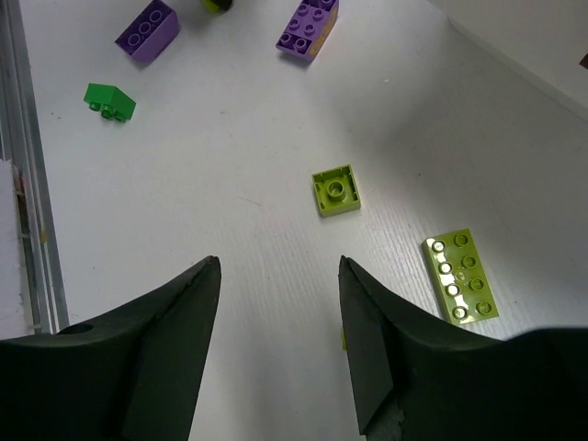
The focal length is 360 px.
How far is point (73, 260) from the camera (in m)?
0.348
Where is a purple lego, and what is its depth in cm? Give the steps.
Pixel: (153, 29)
Endpoints: (135, 18), (165, 46)
Size in the image = sqrt((165 - 135)**2 + (46 - 18)**2) = 41 px
Physical size ~ 4.0 cm
Depth = focal length * physical size / size in the image = 360 * 4.0 / 41 = 35.1 cm
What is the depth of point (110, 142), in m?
0.366
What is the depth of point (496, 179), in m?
0.276
